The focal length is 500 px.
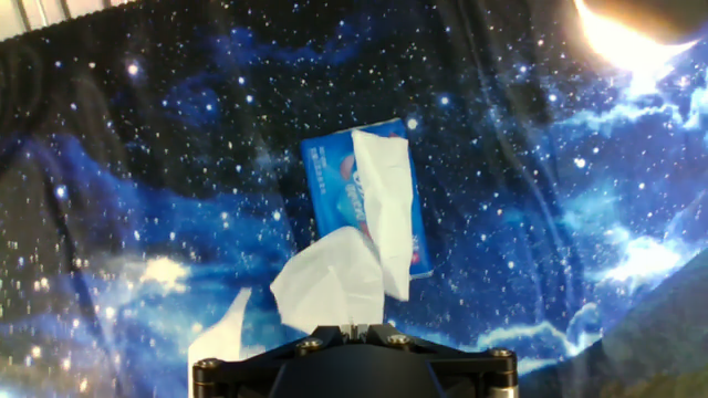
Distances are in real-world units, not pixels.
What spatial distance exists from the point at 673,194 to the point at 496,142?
181 millimetres

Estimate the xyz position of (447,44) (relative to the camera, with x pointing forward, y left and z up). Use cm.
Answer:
(48.1, -8.6, 15.5)

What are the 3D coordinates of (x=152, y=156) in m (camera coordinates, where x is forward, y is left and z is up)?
(0.480, 0.197, 0.048)

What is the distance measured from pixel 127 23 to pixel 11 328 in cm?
31.6

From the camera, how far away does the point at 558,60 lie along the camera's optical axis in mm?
483

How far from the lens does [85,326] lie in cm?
48.6

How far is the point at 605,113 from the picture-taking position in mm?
485

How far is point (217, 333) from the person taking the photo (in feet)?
1.440

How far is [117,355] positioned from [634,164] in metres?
0.535

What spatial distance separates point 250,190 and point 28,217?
21.4cm

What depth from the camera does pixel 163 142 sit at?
48.0 cm

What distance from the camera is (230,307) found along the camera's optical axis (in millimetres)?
458

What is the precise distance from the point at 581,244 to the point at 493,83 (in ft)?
0.585

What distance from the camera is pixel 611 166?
0.486 m

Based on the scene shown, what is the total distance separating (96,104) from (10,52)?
96 mm

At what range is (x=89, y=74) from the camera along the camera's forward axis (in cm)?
47.6

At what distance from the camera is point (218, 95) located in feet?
1.571

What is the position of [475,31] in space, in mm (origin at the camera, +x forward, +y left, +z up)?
(481, -112, 167)
